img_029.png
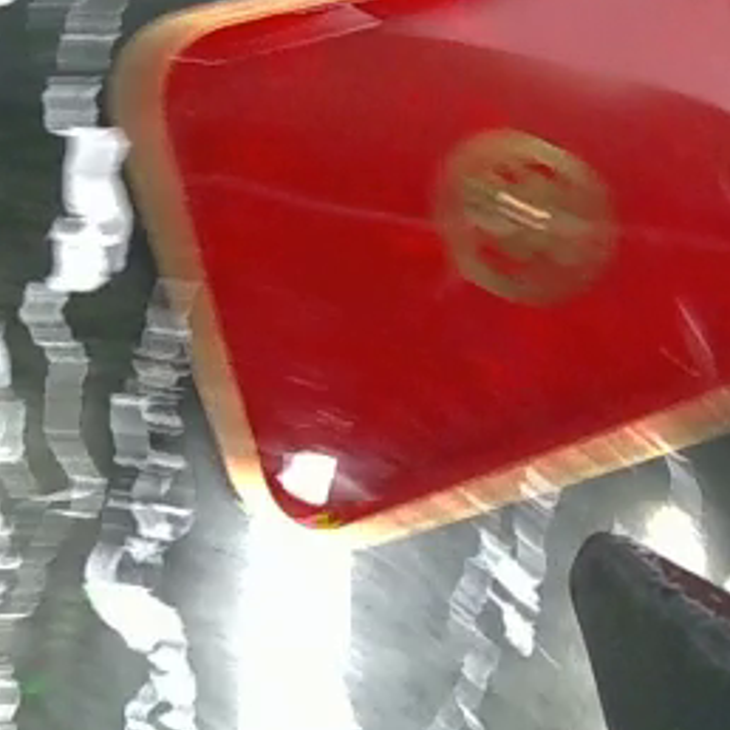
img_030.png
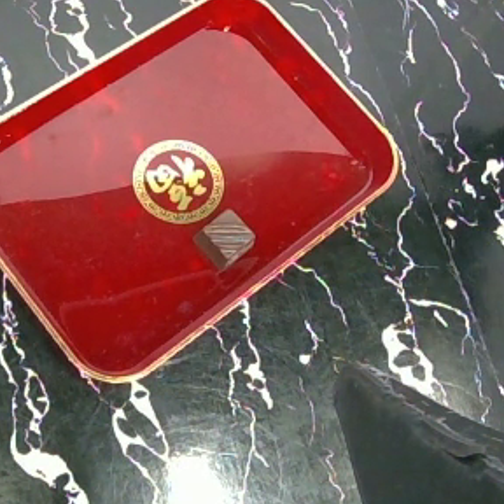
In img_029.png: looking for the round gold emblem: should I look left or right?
right

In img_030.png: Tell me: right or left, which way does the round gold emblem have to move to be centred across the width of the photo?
right

